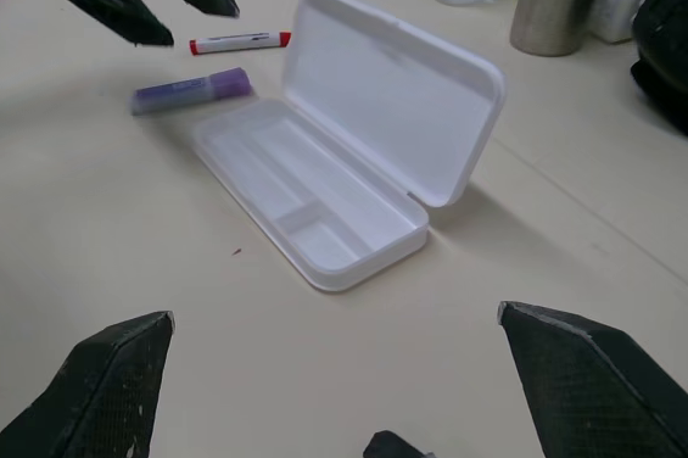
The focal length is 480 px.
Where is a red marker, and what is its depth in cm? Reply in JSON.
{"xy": [264, 39], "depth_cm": 50.2}
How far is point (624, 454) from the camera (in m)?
0.066
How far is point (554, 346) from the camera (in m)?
0.082
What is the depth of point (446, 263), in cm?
29.7
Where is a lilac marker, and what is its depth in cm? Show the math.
Position in the image: (229, 83)
Endpoints: (132, 102), (248, 80)
Apparent size = √((248 - 132)² + (102 - 80)²) = 118 px
True size ≈ 10.7 cm
Depth = focal length · true size / apparent size = 480 · 10.7 / 118 = 43.5 cm
